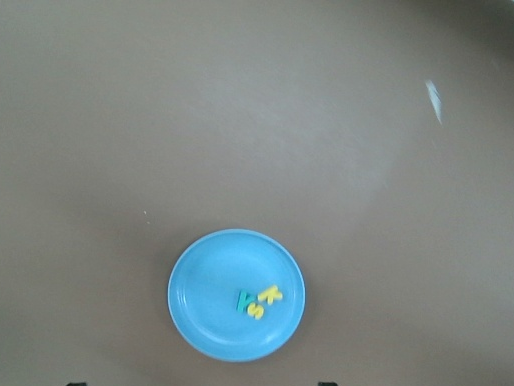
Quick check: width of the blue plate, in mm? Answer in a sentence.
=> The real-world width of the blue plate is close to 198 millimetres.
Give me the depth of the blue plate. Report lengths in mm. Answer in a sentence.
=> Looking through the camera, the blue plate is about 580 millimetres away.
